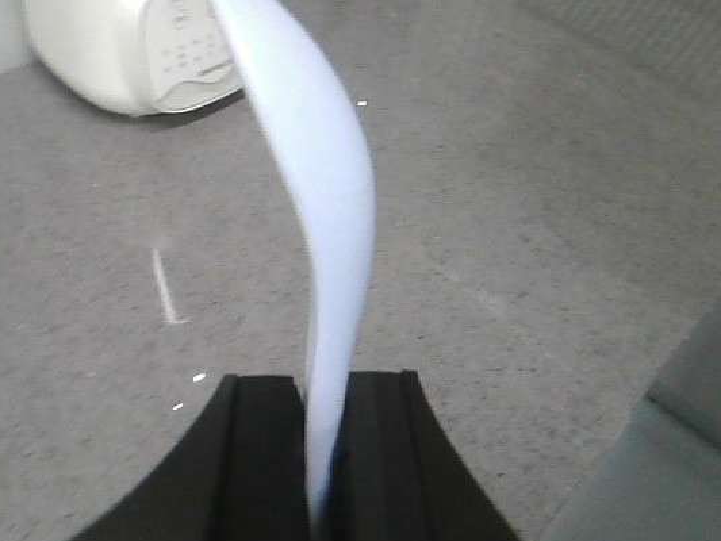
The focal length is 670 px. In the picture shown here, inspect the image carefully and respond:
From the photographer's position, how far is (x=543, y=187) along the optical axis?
2.119ft

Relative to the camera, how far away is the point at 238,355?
476 millimetres

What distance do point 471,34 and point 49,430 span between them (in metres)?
0.647

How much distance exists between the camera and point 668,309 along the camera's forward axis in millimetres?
564

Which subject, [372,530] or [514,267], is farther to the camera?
[514,267]

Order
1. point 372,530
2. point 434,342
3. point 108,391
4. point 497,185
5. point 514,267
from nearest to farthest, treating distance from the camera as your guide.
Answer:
point 372,530, point 108,391, point 434,342, point 514,267, point 497,185

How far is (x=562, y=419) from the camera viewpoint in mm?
481

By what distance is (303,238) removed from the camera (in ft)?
1.816

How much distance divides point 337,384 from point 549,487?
391 mm

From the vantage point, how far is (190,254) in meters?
0.530

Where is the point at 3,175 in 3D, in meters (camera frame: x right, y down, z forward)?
(-0.307, -0.082, 0.558)

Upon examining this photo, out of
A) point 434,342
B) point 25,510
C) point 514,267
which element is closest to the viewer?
point 25,510

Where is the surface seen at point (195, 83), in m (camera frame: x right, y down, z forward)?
(-0.150, -0.170, 0.595)

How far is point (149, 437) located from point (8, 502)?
86mm

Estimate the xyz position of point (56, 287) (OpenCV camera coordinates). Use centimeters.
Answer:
(-22.9, 1.3, 49.2)

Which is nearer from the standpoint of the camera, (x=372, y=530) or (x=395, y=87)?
(x=372, y=530)

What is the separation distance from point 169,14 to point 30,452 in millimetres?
348

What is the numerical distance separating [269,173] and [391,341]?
20.5cm

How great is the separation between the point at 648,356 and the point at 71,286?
0.442 metres

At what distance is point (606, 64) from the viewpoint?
2.648ft

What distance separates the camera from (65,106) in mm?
628

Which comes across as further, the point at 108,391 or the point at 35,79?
the point at 35,79

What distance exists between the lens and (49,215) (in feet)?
1.760
